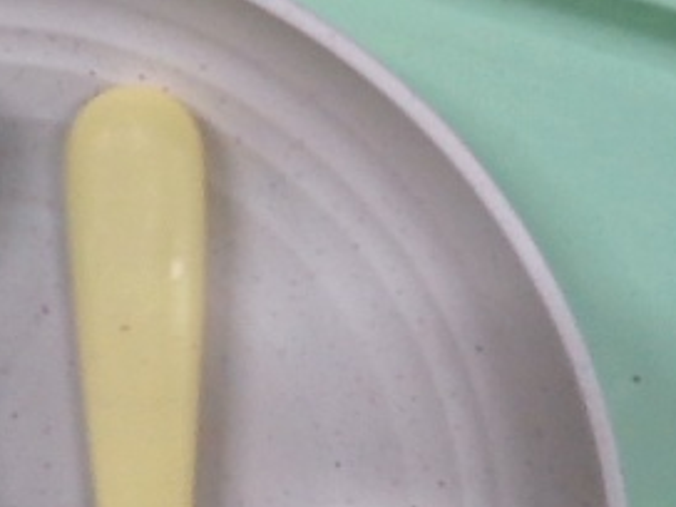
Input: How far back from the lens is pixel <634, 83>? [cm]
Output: 16.2 centimetres
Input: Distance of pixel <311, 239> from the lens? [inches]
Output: 6.1 inches
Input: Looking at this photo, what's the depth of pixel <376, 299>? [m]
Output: 0.155 metres
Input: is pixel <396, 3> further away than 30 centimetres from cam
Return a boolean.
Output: False
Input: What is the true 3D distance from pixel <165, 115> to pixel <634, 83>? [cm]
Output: 7.7 centimetres
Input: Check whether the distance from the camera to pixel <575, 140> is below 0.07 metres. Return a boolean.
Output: False
